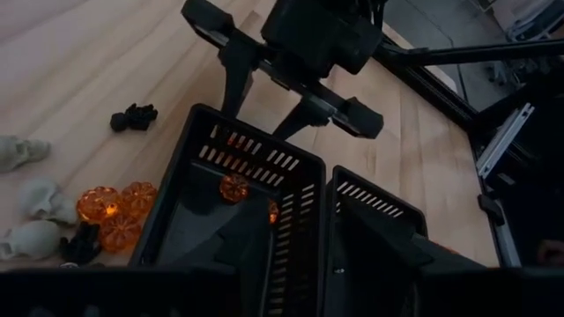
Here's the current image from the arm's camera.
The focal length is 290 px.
(1) In the camera frame (x right, y down, z forward), what are the coordinates of the small translucent orange trinket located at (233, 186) if the origin is placed at the point where the gripper's fingertips meet? Use cm.
Solution: (-5.2, 0.2, 13.0)
